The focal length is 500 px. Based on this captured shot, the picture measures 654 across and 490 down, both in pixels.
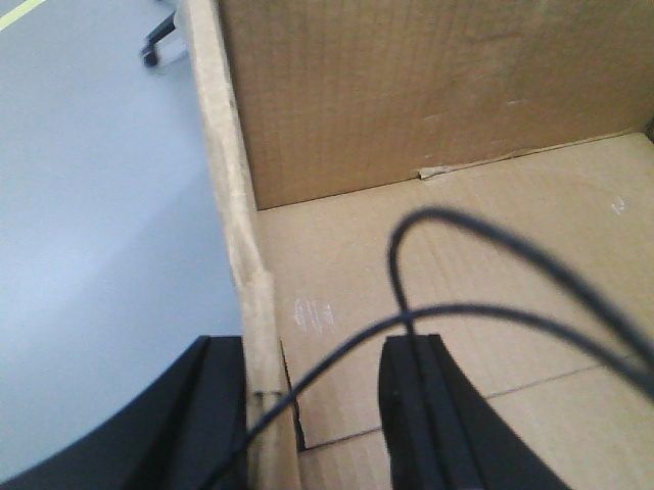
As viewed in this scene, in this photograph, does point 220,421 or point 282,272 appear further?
point 282,272

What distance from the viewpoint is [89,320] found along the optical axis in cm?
102.7

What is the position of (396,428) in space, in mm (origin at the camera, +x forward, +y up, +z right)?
(98, -40, 16)

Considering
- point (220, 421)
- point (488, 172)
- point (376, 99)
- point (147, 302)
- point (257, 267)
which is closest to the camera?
point (220, 421)

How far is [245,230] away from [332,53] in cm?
15.0

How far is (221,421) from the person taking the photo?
91 mm

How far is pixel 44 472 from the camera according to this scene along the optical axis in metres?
0.069

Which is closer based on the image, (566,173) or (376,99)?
(376,99)

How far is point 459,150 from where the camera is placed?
349mm

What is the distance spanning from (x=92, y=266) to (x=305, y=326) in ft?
2.836

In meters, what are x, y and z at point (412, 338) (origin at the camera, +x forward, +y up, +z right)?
(0.109, -0.025, 0.021)

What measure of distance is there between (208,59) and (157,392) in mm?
108

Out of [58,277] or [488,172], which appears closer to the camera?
[488,172]

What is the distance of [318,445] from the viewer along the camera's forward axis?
0.275 metres

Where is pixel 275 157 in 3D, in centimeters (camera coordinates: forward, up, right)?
(30.8, 4.0, -2.4)

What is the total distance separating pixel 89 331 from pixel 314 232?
844mm

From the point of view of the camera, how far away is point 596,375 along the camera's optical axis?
300mm

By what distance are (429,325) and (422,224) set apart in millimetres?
73

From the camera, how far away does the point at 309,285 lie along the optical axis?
323 mm

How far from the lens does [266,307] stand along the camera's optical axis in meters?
0.118

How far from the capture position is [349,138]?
1.017 ft

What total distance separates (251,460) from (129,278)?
1.018 metres

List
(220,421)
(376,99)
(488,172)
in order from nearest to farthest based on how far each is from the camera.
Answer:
(220,421), (376,99), (488,172)
